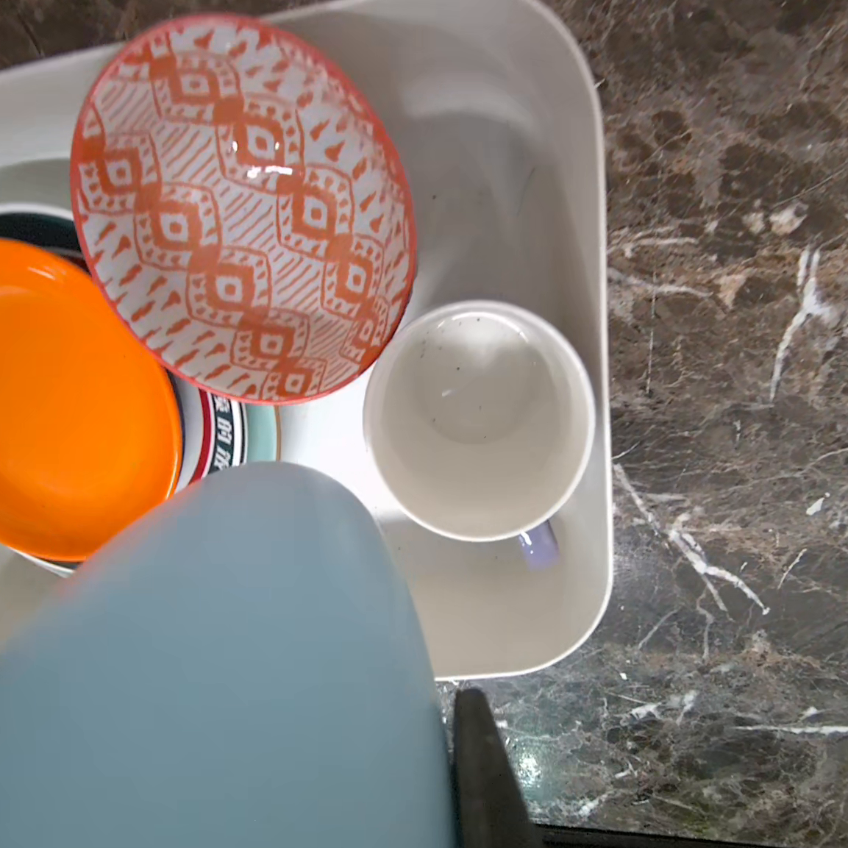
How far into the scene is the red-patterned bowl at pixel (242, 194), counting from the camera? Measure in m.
0.21 meters
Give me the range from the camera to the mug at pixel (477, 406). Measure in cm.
27 centimeters
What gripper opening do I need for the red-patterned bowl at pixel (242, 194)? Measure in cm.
11 centimeters
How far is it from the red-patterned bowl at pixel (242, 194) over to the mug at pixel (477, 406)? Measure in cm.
14 centimeters
